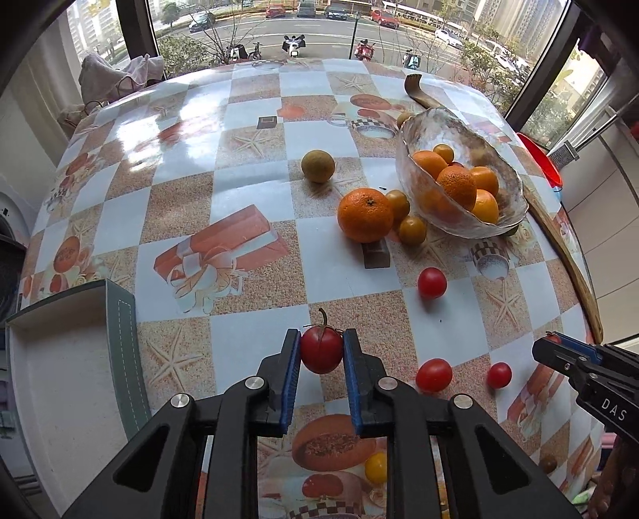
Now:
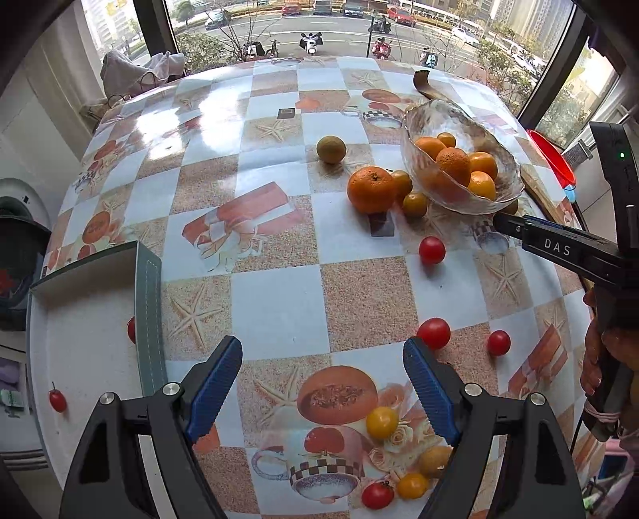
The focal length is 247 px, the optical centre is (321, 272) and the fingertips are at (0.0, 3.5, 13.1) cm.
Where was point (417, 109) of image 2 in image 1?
[414, 119]
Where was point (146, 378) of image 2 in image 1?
[129, 426]
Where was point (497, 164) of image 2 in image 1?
[497, 180]
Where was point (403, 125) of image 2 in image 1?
[400, 138]
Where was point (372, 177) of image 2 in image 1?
[367, 202]
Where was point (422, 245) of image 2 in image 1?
[422, 278]
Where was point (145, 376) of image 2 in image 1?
[128, 424]
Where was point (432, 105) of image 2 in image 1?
[430, 115]
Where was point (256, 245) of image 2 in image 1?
[235, 282]
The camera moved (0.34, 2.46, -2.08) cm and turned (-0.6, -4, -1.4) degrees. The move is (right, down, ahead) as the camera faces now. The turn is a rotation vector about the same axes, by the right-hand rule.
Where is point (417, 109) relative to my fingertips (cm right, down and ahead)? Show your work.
Match in image 1: (414, 119)
Lens distortion: too large to triangulate
Depth by eye ≈ 18.6 cm
Right of the camera ≈ 9.2 cm
Down from the camera ≈ -15.8 cm
Offset = (right, down, depth) − fingertips = (9.2, -15.8, 18.6) − (0.0, 3.5, 13.1) = (9.2, -19.3, 5.5) cm
Is that point where the fingertips would close? no
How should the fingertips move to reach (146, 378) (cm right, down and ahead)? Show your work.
Match in image 1: (129, 426)
Lens distortion: too large to triangulate
Depth by eye ≈ 12.1 cm
Right of the camera ≈ -11.6 cm
Down from the camera ≈ 7.0 cm
Offset = (right, down, depth) − fingertips = (-11.6, 7.0, 12.1) − (0.0, 3.5, 13.1) = (-11.6, 3.5, -1.0) cm
Is that point where the fingertips would close? no
